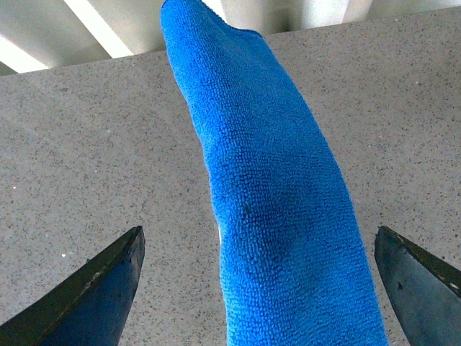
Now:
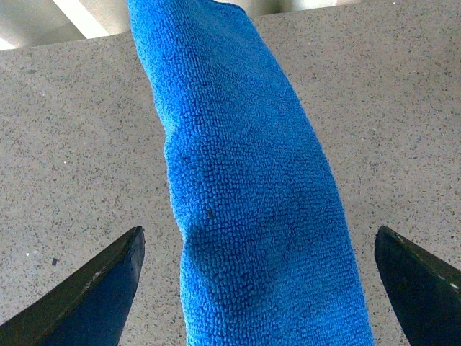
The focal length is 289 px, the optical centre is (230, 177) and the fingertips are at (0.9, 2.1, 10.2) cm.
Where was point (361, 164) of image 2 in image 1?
[369, 169]
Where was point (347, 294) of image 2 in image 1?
[358, 279]
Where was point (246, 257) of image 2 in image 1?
[276, 244]
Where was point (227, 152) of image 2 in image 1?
[257, 160]
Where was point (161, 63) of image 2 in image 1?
[199, 88]
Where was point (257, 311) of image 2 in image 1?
[285, 288]
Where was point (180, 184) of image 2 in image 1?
[221, 186]
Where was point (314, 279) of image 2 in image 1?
[330, 266]
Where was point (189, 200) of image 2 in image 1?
[229, 199]
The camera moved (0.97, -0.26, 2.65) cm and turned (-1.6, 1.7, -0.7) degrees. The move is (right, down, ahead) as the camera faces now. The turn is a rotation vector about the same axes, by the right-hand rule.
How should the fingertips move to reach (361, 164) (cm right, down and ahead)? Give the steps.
Same point in image 1: (369, 169)
Lens distortion: small
Corrected for the turn = (369, 169) rotated by (1.6, -1.7, 0.7) degrees = (359, 163)
Disparity in x = 359 - 361 = -2 px, too small to triangulate
Depth by eye ≈ 27.6 cm
Right of the camera ≈ 12.7 cm
Down from the camera ≈ -1.3 cm
From the fingertips = (right, down, depth) - fingertips = (12.7, -1.3, 27.6) - (0.9, 2.1, 10.2) = (11.8, -3.4, 17.4) cm
Between the fingers? no
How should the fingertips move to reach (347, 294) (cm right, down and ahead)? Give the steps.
Same point in image 1: (358, 279)
Lens distortion: small
Corrected for the turn = (358, 279) rotated by (1.6, -1.7, 0.7) degrees = (346, 270)
Disparity in y = 270 - 294 = -24 px
Pixels from centre = 270 - 177 = 93 px
Depth = (focal length * move down - pixels from centre * move ahead) / disparity = (289 * (-0.26) - 93 * 2.65) / (-24) = (-75.14 - 246.45) / (-24) = -321.59 / (-24) = 13.4 cm
Right of the camera = (x - centre x) * depth / focal length = (347 - 230) * 13.4 / 289 = 5.4 cm
Down from the camera = (y - centre y) * depth / focal length = (294 - 177) * 13.4 / 289 = 5.4 cm
From the fingertips = (right, down, depth) - fingertips = (5.4, 5.4, 13.4) - (0.9, 2.1, 10.2) = (4.5, 3.3, 3.2) cm
Between the fingers? no
